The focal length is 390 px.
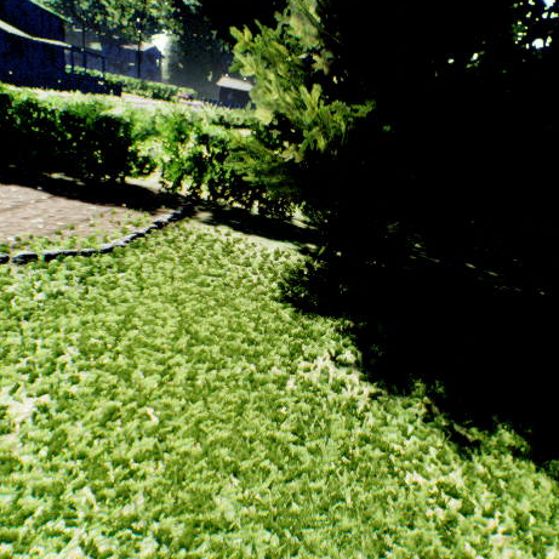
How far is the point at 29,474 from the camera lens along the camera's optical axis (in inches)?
108

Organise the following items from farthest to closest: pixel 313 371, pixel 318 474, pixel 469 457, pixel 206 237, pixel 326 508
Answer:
pixel 206 237 → pixel 313 371 → pixel 469 457 → pixel 318 474 → pixel 326 508

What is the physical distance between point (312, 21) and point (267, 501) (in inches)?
217

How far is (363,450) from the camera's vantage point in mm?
3191

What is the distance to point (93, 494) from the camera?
266 centimetres

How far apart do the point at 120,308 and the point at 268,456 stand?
2.61 metres

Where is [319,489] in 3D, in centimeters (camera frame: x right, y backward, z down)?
(31, -286, 150)

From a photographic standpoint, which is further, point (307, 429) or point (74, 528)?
point (307, 429)

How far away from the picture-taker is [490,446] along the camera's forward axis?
3.42m

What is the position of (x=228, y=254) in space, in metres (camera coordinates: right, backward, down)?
(-0.84, -6.86, -0.46)

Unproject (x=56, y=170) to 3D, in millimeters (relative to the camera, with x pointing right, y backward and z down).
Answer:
(-5607, -10420, -2818)

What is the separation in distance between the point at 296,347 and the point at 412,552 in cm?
224

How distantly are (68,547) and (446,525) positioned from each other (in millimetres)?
2384

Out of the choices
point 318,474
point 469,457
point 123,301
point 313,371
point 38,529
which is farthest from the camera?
point 123,301

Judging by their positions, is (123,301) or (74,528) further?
(123,301)

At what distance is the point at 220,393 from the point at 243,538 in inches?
49.0

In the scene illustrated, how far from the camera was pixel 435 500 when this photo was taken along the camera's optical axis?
2.86 meters

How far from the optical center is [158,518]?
8.52 ft

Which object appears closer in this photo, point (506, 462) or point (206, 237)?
point (506, 462)

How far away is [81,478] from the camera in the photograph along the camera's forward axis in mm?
2783

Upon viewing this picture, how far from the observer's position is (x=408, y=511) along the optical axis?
2.76 metres

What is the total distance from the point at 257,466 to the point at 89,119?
8.74m

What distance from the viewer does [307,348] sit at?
14.7 ft
